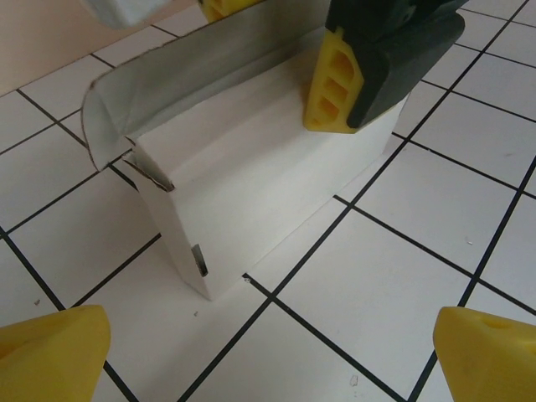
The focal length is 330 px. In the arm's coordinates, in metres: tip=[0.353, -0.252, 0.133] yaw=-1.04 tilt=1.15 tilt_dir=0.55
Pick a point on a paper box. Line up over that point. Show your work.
Paper box: at (231, 175)
Going straight down, the gripper lands at: (278, 399)
Offset right in the image ≈ -0.017 m
Offset up in the image ≈ 0.069 m
Image right, in the arm's axes = (cos(yaw), sin(yaw)) = (cos(-1.04), sin(-1.04)) = (0.506, -0.862)
Image up, in the arm's axes = (-sin(yaw), cos(yaw)) = (0.862, 0.506)
Move = offset right * image right + offset up * image up = -0.017 * (0.506, -0.862) + 0.069 * (0.862, 0.506) = (0.051, 0.050) m
New position = tip + move = (0.353, -0.252) + (0.051, 0.050) = (0.404, -0.202) m
Length of the move = sqrt(0.051^2 + 0.050^2) = 0.071 m
Lined up before the move (within 0.02 m)? 0.071 >= 0.02, so no
